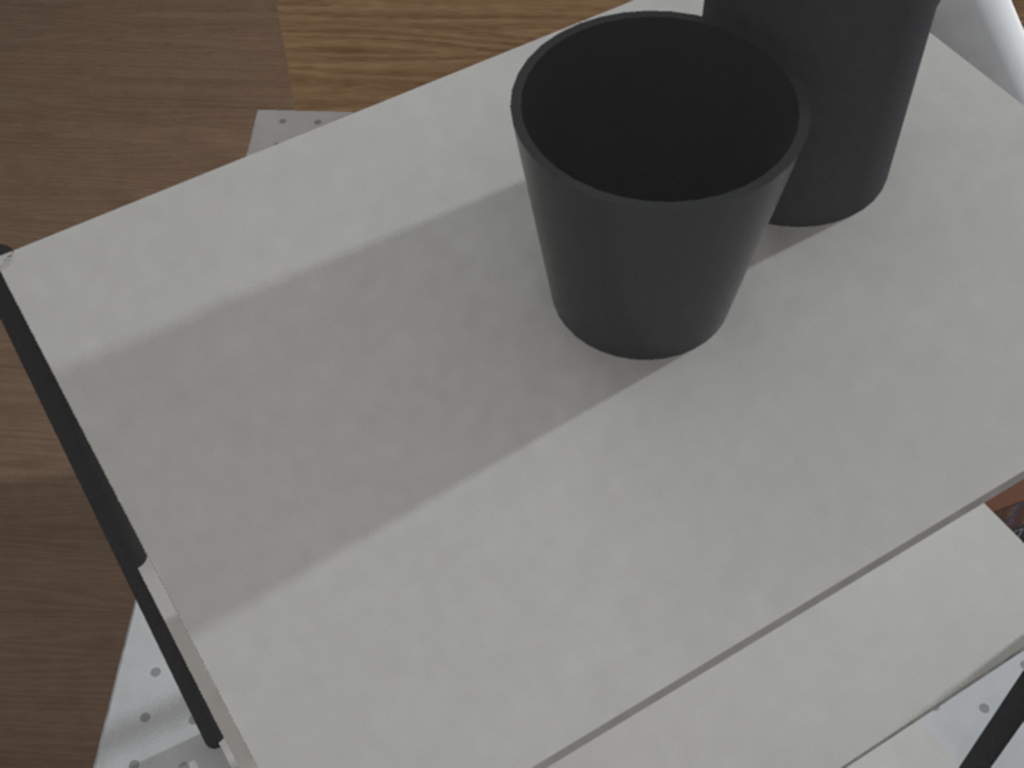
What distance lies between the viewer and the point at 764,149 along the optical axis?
40.7cm

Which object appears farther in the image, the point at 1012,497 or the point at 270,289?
the point at 1012,497

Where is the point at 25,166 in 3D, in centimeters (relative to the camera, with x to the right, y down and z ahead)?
(-77.5, -34.6, 213.6)

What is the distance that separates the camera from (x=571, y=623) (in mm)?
371

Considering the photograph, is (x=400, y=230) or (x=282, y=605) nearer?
(x=282, y=605)

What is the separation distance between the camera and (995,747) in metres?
0.706

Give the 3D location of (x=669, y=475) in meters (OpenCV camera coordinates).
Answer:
(0.047, 0.027, 0.401)

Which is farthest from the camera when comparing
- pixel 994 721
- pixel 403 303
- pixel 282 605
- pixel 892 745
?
pixel 892 745

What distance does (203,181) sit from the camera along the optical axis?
1.572 ft

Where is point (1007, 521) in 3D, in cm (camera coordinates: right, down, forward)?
(30.0, 8.3, 81.1)

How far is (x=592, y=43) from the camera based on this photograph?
408mm

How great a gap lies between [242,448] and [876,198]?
0.770 feet

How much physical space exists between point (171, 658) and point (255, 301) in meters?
0.306

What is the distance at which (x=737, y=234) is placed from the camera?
37.7 cm

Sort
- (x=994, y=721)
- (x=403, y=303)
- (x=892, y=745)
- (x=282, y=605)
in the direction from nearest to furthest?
(x=282, y=605) < (x=403, y=303) < (x=994, y=721) < (x=892, y=745)

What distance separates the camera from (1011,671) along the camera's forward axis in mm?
801

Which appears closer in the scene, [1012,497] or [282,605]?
[282,605]

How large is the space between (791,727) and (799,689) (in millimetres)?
18

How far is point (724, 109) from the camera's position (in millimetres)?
417

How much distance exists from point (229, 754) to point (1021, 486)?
0.492 meters

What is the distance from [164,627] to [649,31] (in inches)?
15.70

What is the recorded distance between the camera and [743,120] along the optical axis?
16.28 inches

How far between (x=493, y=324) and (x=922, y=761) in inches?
18.33
